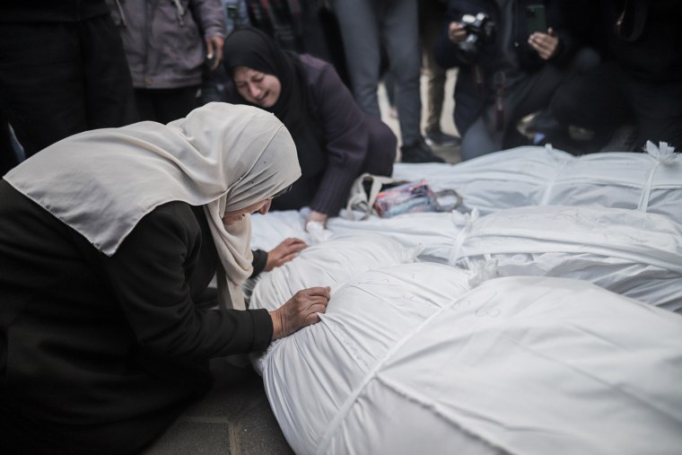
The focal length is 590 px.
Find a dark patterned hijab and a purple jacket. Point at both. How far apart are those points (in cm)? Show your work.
Dark patterned hijab: pixel (276, 66), depth ≈ 207.6 cm
Purple jacket: pixel (337, 142), depth ≈ 222.0 cm
Gap in the image plane ≈ 32.5 cm
Depth gap = 222.0 - 207.6 = 14.4 cm
Distance = √(gap in the image plane² + depth gap²) = √(32.5² + 14.4²) = 35.5 cm
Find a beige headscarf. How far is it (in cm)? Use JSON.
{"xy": [163, 175], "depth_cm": 129.2}
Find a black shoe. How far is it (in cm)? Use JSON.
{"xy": [418, 153], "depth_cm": 281.4}
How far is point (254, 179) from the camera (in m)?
1.463
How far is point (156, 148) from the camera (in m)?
1.314
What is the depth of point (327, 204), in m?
2.168
